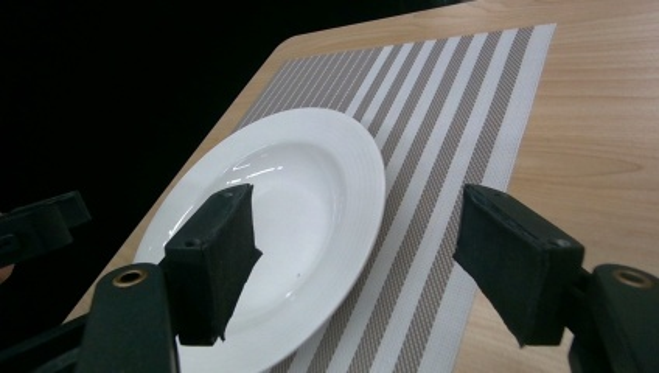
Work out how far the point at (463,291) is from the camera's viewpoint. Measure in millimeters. 173
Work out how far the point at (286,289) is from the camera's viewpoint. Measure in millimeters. 218
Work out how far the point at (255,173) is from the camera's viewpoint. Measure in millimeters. 284
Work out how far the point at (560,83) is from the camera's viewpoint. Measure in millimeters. 220
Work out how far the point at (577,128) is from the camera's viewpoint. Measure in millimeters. 196
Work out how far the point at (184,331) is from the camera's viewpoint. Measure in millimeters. 74
